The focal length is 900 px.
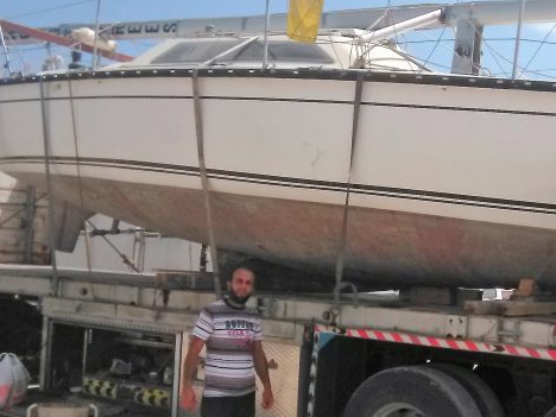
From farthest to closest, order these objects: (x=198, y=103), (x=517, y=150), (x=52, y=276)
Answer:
(x=52, y=276), (x=198, y=103), (x=517, y=150)

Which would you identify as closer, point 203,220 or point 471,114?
point 471,114

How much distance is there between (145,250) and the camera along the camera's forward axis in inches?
406

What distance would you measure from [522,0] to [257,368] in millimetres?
2639

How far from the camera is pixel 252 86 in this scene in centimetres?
586

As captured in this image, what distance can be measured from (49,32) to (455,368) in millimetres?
7244

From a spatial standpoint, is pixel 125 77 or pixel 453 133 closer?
pixel 453 133

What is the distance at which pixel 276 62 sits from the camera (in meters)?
6.23

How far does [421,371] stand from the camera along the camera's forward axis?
196 inches

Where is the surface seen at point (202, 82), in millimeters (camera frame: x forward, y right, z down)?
(6069, -484, -823)

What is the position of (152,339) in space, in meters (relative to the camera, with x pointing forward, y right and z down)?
(6.36, -0.86, 0.90)

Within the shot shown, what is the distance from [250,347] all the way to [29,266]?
517 centimetres

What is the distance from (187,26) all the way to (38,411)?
19.2ft

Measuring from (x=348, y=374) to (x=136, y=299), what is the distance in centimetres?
171

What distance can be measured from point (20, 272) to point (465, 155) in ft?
14.6

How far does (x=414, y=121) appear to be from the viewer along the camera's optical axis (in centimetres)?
530

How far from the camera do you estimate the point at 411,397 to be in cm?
495

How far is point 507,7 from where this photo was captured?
300 inches

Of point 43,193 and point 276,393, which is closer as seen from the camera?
point 276,393

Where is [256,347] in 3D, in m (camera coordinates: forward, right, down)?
(5.02, -0.12, 0.77)

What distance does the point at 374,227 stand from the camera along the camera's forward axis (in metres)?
5.65

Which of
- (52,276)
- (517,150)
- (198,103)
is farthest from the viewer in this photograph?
(52,276)

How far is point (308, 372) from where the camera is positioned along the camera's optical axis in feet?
17.9
